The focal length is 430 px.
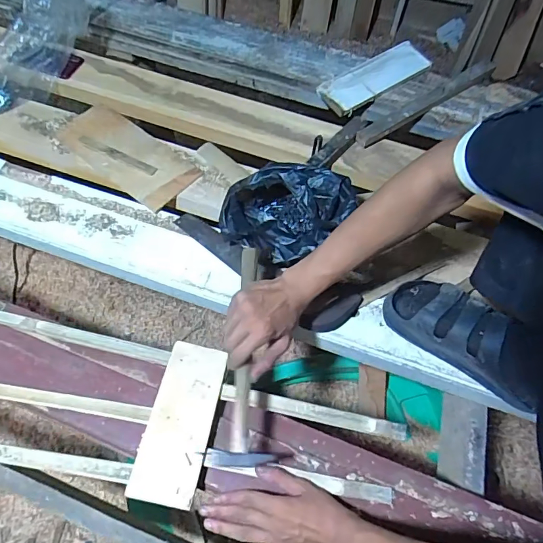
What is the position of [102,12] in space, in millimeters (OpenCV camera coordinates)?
(-413, -632, 1040)

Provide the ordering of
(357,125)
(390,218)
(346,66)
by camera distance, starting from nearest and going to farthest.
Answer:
1. (390,218)
2. (357,125)
3. (346,66)

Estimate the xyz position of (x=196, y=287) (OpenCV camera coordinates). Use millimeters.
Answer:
(-122, 26, 698)

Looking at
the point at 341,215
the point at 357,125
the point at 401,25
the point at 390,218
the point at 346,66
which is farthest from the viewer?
the point at 401,25

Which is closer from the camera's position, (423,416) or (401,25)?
(423,416)

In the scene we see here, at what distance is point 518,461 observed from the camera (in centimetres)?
111.9

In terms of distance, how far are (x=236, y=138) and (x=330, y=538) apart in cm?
73.4

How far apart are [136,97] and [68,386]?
24.71 inches

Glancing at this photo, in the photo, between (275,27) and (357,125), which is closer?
(357,125)

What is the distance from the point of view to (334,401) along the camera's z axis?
992mm

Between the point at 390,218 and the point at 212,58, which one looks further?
the point at 212,58

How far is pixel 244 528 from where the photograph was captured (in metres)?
0.515

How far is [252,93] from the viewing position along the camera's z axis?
1015mm

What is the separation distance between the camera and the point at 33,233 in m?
0.741

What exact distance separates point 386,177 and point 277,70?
1.248ft

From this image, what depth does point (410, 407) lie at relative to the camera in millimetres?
950

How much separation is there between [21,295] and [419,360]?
3.123 ft

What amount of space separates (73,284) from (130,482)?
65.9 cm

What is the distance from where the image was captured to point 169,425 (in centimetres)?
56.5

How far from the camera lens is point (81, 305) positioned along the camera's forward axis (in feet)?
3.354

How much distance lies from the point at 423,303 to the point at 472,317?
0.233 feet

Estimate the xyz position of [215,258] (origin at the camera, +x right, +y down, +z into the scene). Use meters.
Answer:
(-0.095, -0.023, 0.718)

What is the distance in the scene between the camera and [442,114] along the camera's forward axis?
939mm
